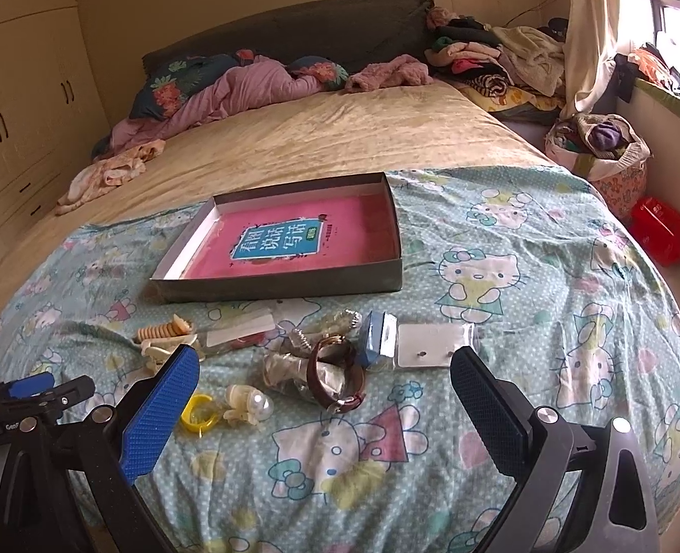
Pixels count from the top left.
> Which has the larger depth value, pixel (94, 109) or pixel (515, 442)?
pixel (94, 109)
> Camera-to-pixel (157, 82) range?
109.8 cm
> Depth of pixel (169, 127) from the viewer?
126.5 cm
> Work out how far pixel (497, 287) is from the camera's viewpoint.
29.5 cm
